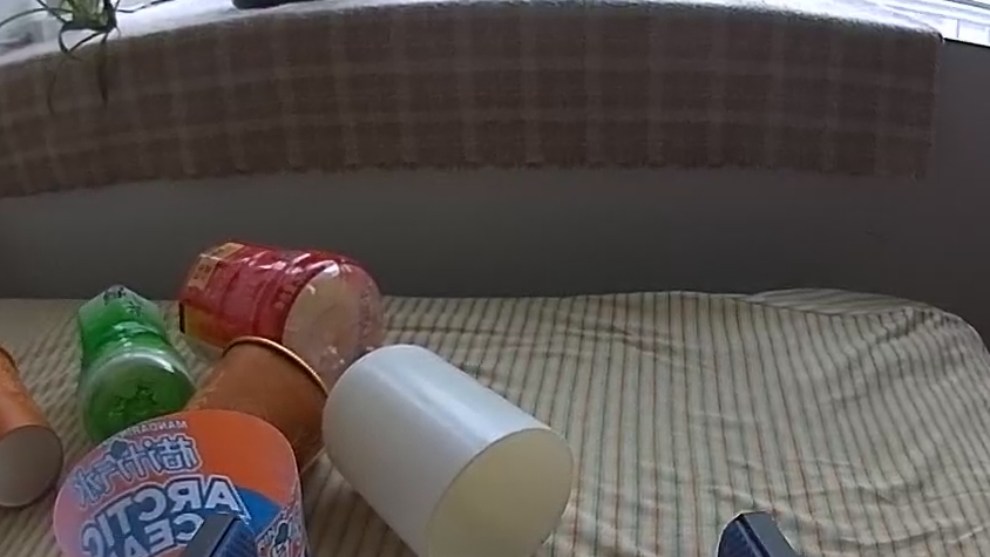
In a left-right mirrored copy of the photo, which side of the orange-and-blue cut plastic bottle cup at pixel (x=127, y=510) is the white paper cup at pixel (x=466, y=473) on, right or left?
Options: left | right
left
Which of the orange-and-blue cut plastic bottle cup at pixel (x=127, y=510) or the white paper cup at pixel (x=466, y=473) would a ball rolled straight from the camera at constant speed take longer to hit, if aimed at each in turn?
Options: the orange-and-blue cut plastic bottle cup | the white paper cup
the white paper cup
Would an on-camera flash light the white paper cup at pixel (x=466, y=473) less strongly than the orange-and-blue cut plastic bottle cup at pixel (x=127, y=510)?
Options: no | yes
yes
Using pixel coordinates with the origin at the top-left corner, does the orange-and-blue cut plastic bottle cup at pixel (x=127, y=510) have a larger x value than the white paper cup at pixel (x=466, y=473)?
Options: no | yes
no
